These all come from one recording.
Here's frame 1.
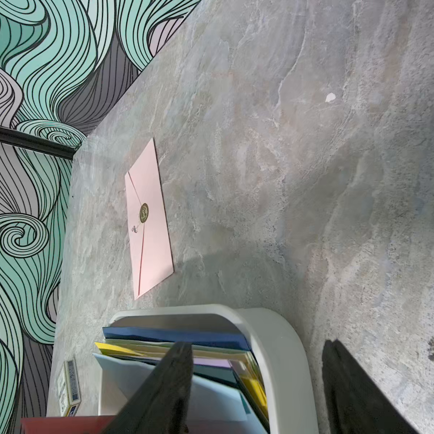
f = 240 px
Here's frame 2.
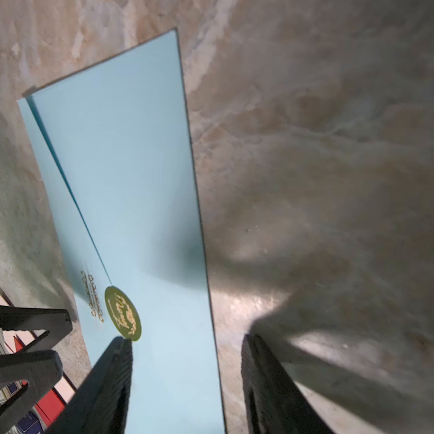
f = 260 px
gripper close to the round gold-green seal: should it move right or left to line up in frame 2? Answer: Left.
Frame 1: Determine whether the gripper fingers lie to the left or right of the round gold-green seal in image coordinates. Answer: Right.
